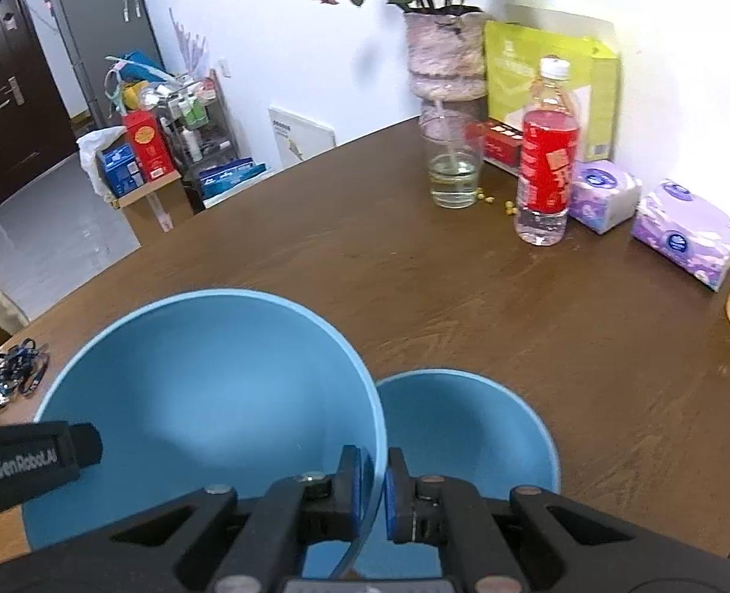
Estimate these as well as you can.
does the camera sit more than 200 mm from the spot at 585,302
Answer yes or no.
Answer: Yes
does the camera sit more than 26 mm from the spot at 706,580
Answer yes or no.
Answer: Yes
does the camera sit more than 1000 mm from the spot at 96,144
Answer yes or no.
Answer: Yes
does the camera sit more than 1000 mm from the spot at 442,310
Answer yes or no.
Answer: No
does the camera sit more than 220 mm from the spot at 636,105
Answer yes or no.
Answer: Yes
